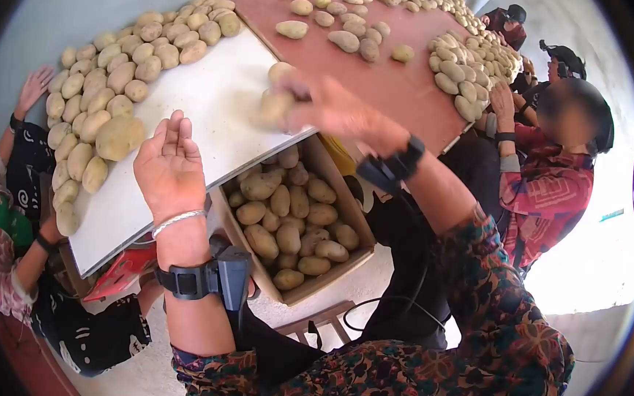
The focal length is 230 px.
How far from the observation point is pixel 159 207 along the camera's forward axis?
171mm

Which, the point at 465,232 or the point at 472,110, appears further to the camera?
the point at 472,110

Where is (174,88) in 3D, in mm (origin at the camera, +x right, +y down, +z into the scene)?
(-286, -222, 347)

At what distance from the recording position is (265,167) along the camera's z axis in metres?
0.601

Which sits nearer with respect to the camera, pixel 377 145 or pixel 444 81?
pixel 377 145

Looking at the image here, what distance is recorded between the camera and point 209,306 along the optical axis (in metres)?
0.199

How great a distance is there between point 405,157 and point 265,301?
641 millimetres

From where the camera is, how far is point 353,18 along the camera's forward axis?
46.4 centimetres

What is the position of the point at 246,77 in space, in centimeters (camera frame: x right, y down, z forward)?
(-13.9, -23.7, 38.3)

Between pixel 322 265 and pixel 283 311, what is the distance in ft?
0.897

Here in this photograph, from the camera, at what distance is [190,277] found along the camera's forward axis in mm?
182

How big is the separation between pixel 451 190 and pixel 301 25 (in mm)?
449

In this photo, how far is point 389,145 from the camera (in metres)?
0.239

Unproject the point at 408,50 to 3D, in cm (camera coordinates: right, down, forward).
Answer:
(25.6, -40.3, 48.2)

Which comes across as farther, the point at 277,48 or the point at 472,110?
the point at 472,110

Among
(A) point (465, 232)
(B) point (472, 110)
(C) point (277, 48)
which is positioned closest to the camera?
(A) point (465, 232)

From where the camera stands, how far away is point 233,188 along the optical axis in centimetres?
56.5

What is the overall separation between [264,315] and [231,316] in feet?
1.606

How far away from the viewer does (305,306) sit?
0.703 metres

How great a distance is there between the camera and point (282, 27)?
1.291 feet

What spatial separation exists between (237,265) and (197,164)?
138 mm

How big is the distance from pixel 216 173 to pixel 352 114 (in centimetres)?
23.6

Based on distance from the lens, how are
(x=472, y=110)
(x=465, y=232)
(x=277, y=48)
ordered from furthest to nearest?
(x=472, y=110)
(x=277, y=48)
(x=465, y=232)
